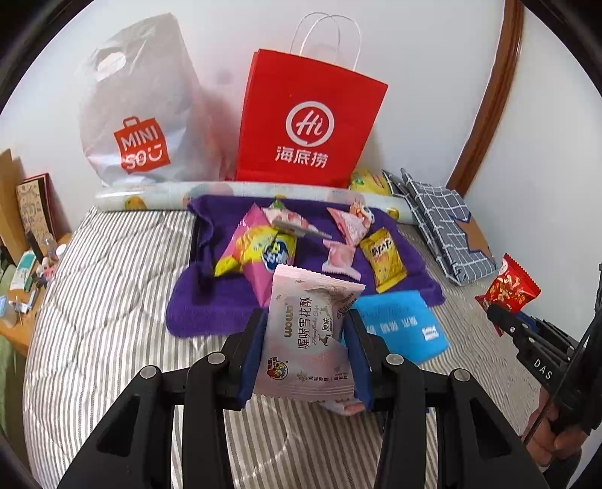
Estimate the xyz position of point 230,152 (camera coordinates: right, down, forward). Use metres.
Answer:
(-0.163, -0.225, 0.448)

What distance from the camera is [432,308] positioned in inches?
12.85

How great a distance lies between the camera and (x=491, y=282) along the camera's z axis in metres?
0.447

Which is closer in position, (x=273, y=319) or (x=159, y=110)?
(x=273, y=319)

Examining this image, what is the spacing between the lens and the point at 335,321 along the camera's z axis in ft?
0.396

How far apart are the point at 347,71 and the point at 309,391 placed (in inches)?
16.28

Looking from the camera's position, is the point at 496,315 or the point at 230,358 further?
the point at 496,315

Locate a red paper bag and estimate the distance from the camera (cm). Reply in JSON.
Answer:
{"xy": [309, 120], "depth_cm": 34.4}

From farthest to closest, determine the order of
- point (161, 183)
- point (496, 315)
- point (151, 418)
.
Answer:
1. point (161, 183)
2. point (496, 315)
3. point (151, 418)

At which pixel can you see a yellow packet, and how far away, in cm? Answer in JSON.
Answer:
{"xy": [383, 259], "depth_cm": 31.5}

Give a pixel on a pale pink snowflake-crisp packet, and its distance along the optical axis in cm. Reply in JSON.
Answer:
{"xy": [307, 338], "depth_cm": 11.4}

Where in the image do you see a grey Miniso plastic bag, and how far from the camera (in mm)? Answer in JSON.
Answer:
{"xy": [139, 109], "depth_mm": 211}

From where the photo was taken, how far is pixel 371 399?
0.060 m

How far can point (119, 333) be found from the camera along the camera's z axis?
177 mm

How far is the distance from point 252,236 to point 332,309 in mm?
144

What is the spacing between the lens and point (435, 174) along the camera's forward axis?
25.29 inches

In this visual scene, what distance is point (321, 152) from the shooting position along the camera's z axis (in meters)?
0.392

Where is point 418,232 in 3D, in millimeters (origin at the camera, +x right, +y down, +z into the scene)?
(264, -55, 497)

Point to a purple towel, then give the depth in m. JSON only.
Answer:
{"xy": [211, 308], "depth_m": 0.198}

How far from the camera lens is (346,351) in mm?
113

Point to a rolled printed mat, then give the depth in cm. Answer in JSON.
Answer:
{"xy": [150, 196], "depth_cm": 29.6}

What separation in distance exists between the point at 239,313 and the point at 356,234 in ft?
0.745

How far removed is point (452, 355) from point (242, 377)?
323 mm
